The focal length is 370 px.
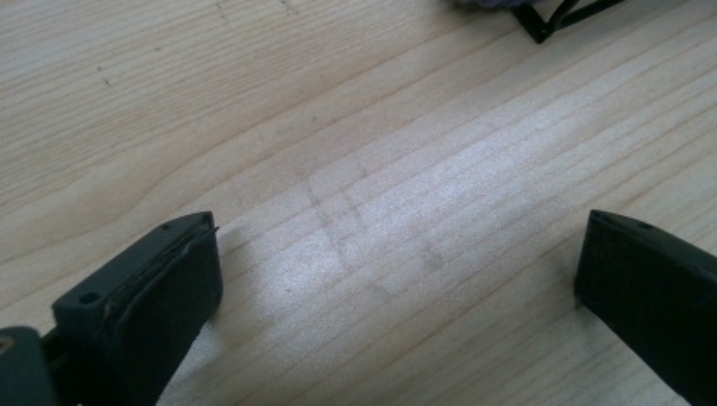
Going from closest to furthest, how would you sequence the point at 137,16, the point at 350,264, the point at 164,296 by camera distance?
the point at 164,296
the point at 350,264
the point at 137,16

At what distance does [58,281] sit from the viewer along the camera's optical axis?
0.328 ft

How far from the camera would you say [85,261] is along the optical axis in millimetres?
101

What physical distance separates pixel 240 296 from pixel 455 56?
3.86 inches

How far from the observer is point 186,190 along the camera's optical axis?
0.11 meters

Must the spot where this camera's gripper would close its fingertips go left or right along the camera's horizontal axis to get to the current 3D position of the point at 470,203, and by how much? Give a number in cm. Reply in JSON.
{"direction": "right", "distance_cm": 2.2}

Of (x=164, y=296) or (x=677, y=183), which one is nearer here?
(x=164, y=296)

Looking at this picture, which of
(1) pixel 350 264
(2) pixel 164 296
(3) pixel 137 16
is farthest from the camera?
(3) pixel 137 16

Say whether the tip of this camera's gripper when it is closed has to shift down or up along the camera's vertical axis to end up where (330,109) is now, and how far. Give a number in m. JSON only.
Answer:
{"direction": "up", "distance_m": 0.037}

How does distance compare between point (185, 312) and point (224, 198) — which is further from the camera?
point (224, 198)

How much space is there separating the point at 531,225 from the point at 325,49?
0.08 metres

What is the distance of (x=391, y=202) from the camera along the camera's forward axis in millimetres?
105

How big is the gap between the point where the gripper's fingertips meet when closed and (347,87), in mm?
46

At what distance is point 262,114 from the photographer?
0.373 feet

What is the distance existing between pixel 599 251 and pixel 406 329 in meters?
0.05

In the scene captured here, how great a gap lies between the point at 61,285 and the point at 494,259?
118 millimetres

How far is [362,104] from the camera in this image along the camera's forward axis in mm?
114

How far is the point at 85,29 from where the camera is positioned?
124 mm

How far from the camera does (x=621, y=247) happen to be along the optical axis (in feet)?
0.24

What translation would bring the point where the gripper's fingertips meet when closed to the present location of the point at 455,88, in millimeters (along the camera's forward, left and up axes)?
(1, -21, 43)

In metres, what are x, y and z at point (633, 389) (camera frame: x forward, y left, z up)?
(0.089, -0.067, -0.045)

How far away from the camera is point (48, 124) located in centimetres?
11.4

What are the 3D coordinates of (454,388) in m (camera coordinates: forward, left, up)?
(0.090, -0.023, -0.046)

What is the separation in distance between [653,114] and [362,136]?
89 millimetres

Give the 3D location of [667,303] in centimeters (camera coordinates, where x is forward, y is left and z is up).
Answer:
(6.4, -5.4, -1.8)
